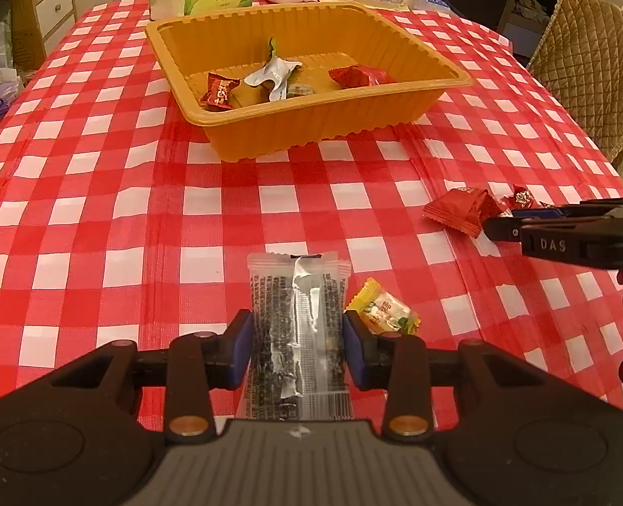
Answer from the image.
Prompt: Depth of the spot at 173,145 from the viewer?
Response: About 29.2 centimeters

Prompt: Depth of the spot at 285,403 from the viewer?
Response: About 13.3 centimeters

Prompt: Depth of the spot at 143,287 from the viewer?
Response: About 21.9 centimeters

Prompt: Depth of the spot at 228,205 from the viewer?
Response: About 26.7 centimeters

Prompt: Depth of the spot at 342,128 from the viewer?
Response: About 31.7 centimeters

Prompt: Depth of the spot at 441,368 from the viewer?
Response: About 9.2 centimeters

